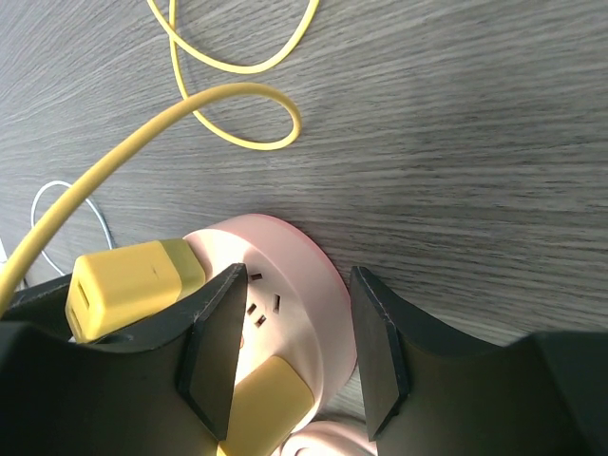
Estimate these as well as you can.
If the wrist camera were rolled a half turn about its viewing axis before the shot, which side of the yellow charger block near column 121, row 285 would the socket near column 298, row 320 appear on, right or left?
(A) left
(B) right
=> A
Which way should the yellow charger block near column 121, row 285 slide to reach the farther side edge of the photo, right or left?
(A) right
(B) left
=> A
